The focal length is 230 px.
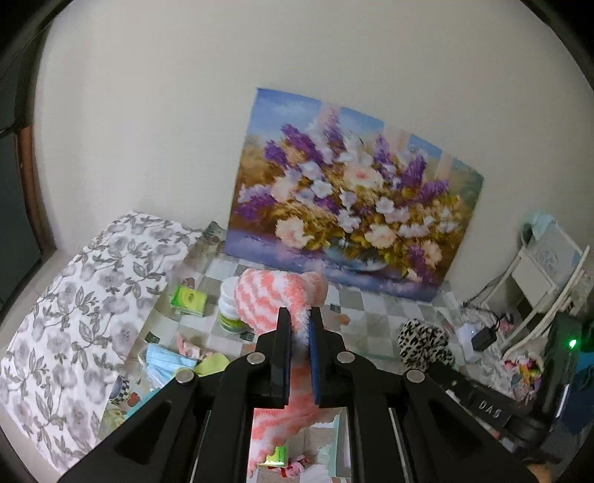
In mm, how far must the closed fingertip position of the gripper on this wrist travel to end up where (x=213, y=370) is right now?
230

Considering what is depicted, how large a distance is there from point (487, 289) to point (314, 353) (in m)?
0.887

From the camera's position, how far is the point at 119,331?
0.992 ft

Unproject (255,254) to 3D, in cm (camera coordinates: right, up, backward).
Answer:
(-9.6, 0.1, -53.0)

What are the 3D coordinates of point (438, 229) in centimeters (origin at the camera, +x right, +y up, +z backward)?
(35.3, 6.5, -48.2)

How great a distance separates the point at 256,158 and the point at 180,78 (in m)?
0.320

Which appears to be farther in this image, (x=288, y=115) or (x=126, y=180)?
(x=126, y=180)

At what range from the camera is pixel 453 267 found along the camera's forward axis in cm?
61.1

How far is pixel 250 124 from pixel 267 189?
0.146 m

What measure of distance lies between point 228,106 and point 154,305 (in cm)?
45.2

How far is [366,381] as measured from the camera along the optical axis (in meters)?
0.065

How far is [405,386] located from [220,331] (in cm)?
37.1

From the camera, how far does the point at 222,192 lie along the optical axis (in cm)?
54.5

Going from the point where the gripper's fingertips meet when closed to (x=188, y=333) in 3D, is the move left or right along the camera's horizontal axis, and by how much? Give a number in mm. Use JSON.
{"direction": "left", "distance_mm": 188}

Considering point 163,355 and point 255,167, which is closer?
point 163,355

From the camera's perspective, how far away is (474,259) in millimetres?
581

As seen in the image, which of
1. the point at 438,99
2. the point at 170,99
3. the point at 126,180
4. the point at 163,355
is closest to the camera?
the point at 163,355

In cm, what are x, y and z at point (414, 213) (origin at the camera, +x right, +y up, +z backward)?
(27.3, 9.7, -47.1)

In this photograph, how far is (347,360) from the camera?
7.5 cm

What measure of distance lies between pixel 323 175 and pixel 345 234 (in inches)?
5.52

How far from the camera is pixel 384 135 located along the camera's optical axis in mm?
406

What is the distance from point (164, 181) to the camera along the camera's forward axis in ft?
1.764

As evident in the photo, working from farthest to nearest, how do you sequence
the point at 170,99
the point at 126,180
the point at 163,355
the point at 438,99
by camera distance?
the point at 126,180 → the point at 170,99 → the point at 438,99 → the point at 163,355

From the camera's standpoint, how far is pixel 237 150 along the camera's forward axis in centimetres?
48.7

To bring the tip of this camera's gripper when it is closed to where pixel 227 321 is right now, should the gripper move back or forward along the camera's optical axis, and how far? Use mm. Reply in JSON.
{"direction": "forward", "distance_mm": 220}

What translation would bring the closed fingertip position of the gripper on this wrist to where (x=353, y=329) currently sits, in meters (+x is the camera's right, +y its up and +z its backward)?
(0.119, -0.119, -0.315)

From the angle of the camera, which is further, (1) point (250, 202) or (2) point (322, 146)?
(1) point (250, 202)
